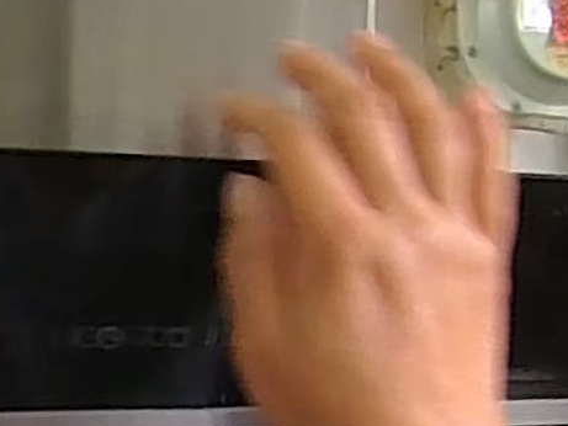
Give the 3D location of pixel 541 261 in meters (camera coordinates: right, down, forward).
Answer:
(0.447, 0.083, 1.676)

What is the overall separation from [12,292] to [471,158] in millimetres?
495

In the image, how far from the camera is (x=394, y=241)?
293 mm

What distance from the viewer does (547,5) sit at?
0.647 m

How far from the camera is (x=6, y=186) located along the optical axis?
72.9 centimetres

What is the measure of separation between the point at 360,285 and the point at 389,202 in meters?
0.031

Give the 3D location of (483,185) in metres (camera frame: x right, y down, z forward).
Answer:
(0.068, -0.010, 0.329)

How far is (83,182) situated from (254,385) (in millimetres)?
457

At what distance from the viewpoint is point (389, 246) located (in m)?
0.292

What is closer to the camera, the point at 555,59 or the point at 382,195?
the point at 382,195

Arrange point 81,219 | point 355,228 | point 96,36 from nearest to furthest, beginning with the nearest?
1. point 355,228
2. point 81,219
3. point 96,36

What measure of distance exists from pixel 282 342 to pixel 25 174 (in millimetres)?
480

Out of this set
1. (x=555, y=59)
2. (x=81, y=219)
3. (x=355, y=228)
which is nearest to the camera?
(x=355, y=228)

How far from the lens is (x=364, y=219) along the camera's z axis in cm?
29.3

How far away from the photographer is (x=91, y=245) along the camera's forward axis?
0.734 metres

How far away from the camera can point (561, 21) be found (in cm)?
64.9

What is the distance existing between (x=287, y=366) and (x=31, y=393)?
49.1 cm

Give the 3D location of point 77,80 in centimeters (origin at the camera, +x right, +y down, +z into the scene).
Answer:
(-25.0, -16.0, 115.9)

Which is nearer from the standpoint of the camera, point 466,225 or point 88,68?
point 466,225

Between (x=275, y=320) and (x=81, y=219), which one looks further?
(x=81, y=219)

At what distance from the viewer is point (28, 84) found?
1.225m

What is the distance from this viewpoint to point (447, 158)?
12.63 inches

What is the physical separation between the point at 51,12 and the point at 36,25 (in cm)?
2.9
